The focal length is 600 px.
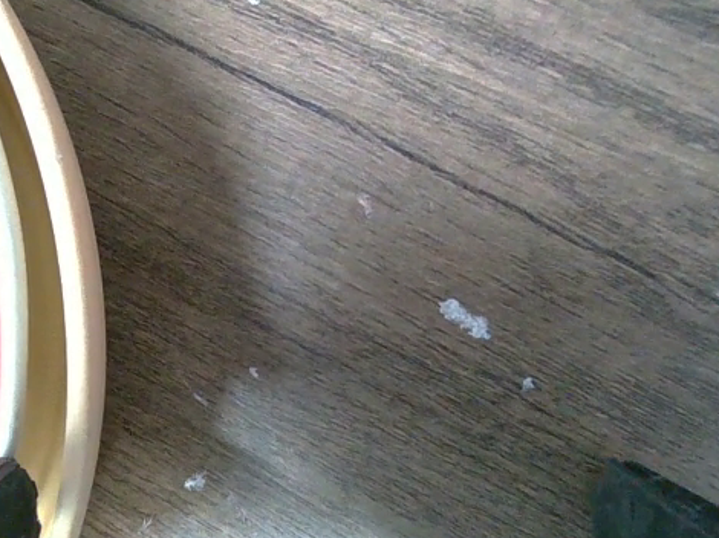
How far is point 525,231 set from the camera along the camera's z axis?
3.94 inches

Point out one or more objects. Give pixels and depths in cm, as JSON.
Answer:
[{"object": "peach-tan plate", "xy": [71, 298], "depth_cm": 8.4}]

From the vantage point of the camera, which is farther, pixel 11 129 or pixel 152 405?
pixel 152 405

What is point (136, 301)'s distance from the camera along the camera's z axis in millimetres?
112

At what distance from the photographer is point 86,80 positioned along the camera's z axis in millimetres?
110

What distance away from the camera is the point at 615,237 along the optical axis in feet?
0.32

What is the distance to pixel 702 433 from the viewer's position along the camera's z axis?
0.321ft

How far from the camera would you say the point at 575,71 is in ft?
0.32

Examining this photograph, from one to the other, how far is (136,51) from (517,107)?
0.07 m

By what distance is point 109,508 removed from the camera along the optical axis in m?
0.12

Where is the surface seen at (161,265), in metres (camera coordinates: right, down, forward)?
(-0.038, -0.001, 0.111)

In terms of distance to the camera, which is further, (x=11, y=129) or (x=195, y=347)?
(x=195, y=347)

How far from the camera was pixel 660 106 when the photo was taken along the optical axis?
96 mm

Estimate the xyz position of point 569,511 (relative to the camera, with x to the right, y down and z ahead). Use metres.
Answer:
(0.035, 0.041, 0.102)

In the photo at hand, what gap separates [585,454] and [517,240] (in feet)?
0.12
